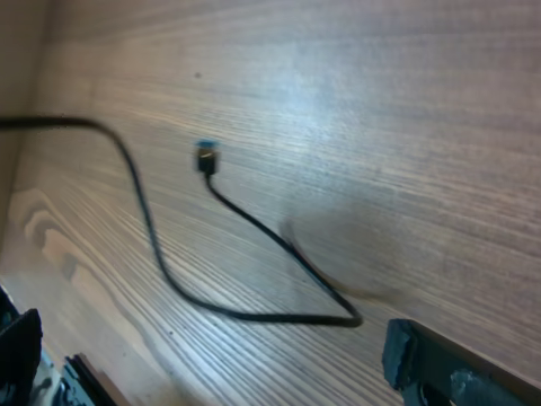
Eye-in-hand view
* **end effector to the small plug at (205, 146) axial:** 30.9 centimeters
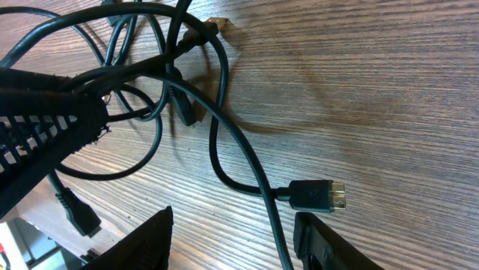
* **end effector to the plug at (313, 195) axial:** 2.4 centimeters
